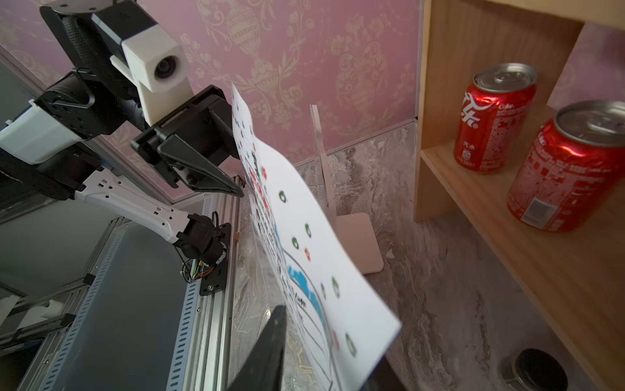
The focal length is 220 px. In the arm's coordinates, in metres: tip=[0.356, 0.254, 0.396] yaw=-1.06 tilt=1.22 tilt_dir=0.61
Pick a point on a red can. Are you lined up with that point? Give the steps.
Red can: at (500, 94)
Going straight down, the gripper lands at: (370, 384)
Error right in the image: about 0.188 m
Error up in the image: about 0.201 m
Image right, in the arm's axes = (cos(yaw), sin(yaw)) = (cos(-1.06), sin(-1.06)) = (0.489, -0.872)
Image up, in the arm's axes = (-sin(yaw), cos(yaw)) = (0.872, 0.489)
Move = error right * image right + error up * image up = 0.188 * (0.489, -0.872) + 0.201 * (0.872, 0.489) = (0.267, -0.066) m
Target = tip + move = (0.356, 0.254) + (0.267, -0.066) = (0.623, 0.188) m
Length of the move = sqrt(0.267^2 + (-0.066)^2) = 0.275 m
Lined up (within 0.02 m)? 0.275 >= 0.02, so no
